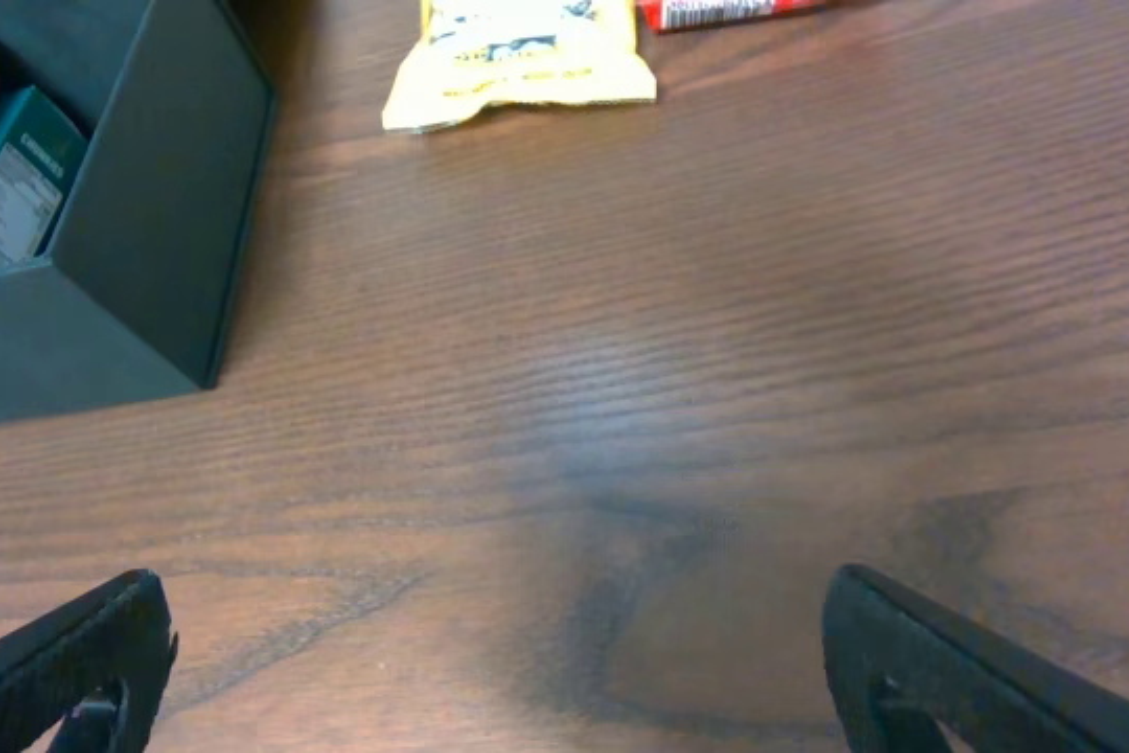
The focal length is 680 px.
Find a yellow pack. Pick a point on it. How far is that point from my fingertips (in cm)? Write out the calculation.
Where the fingertips would meet: at (483, 623), depth ≈ 9.5 cm
Yellow pack: at (507, 51), depth ≈ 27.6 cm
Ahead = object depth − fingertip depth = 27.6 − 9.5 = 18.1 cm
Right of the fingertips ≈ 0.9 cm
Down from the fingertips ≈ -16.6 cm
Distance = √(ahead² + right² + down²) = √(18.1² + 0.9² + (-16.6)²) = 24.6 cm
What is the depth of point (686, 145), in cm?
25.8
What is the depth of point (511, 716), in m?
0.17
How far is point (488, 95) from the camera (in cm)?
27.8
